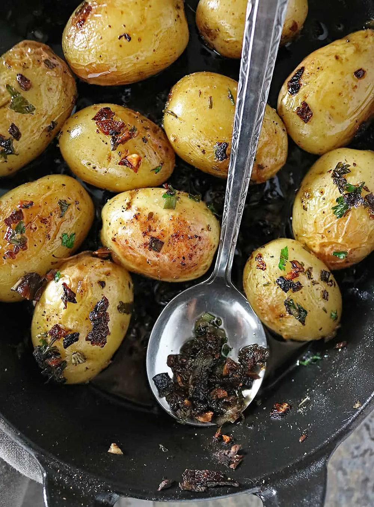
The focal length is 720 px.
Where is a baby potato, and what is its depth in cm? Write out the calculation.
Pixel: (82, 318)
Endpoints: (56, 380), (106, 260)
Apparent span = √((106 - 56)² + (380 - 260)²) = 130 px
Physical span ≈ 4.7 cm
Distance from the camera = focal length × physical span / apparent span = 720 × 4.7 / 130 = 26.0 cm
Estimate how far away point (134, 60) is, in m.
0.265
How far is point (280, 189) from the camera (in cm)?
29.0
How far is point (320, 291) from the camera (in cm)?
26.6
